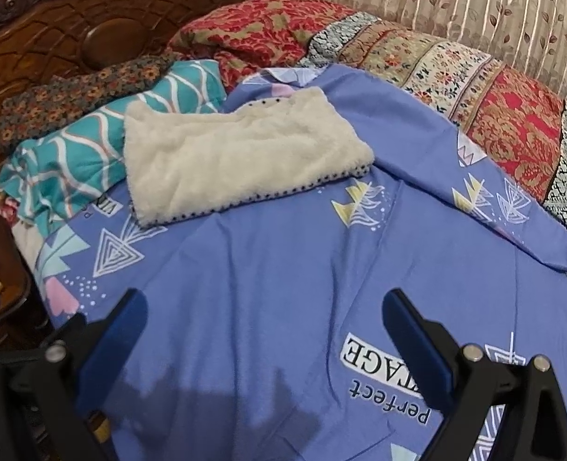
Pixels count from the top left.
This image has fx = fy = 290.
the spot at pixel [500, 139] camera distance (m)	0.461
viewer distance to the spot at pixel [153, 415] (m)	0.232
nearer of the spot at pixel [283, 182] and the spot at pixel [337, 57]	spot at pixel [283, 182]
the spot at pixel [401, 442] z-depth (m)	0.220
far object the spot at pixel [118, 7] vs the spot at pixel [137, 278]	spot at pixel [118, 7]
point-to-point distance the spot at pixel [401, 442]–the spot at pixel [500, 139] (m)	0.580
